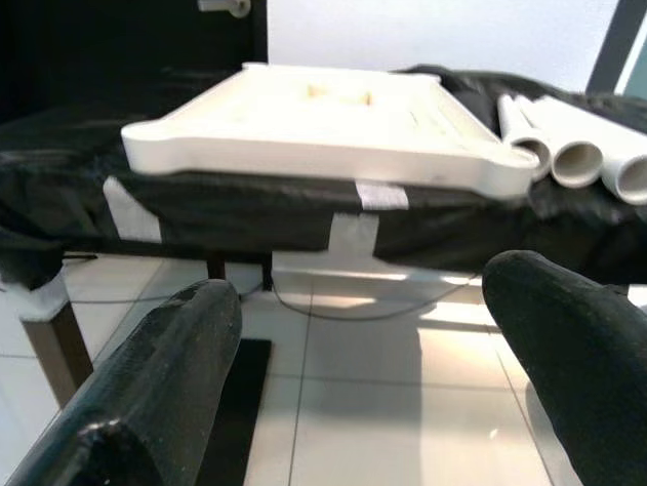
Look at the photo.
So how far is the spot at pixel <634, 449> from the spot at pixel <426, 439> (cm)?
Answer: Looks like 95.7 centimeters.
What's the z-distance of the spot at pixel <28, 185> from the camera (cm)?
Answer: 36.4 centimeters.
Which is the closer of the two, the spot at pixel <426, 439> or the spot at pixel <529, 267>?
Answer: The spot at pixel <529, 267>, I think.
